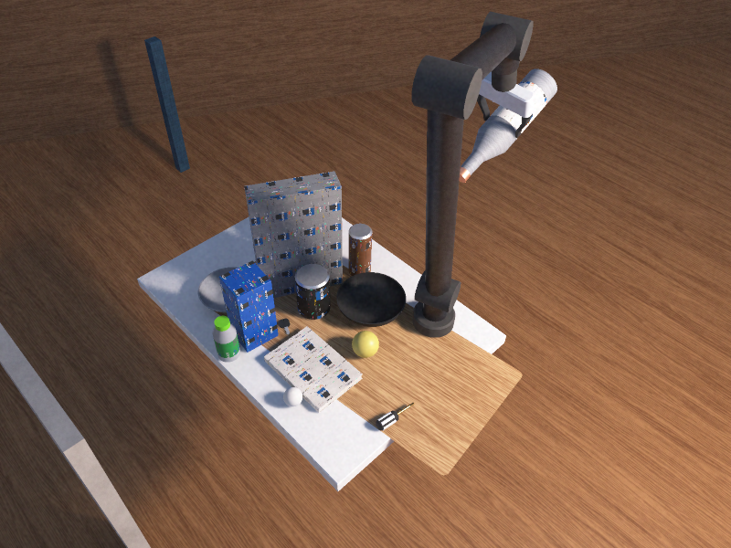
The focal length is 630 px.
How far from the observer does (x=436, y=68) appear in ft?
2.767

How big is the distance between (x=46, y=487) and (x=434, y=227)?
1711 millimetres

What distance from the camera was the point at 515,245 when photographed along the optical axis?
2.912 m

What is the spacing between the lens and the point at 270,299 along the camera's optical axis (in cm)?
127.2

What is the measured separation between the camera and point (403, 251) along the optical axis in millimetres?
2869

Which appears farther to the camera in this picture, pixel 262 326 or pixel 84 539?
pixel 84 539

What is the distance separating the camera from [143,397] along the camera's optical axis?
7.587 feet

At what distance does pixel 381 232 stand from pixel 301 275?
164.0 cm

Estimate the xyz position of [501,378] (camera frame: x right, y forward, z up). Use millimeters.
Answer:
(281, 1301, -216)

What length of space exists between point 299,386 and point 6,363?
0.687 meters

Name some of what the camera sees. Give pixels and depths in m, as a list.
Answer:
- box (296,227): 1.309 m
- bottle (507,123): 1.331 m
- can (359,248): 1.413 m

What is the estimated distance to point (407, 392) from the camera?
1274 millimetres

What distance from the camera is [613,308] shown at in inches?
104.61

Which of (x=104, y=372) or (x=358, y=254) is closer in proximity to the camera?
(x=358, y=254)

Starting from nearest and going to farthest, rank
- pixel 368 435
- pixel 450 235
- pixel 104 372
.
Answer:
pixel 450 235
pixel 368 435
pixel 104 372

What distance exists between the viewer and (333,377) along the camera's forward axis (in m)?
1.276

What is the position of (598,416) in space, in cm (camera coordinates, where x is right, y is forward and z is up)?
(85.1, 229.3, -52.1)

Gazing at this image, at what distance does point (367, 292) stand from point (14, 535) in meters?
1.439
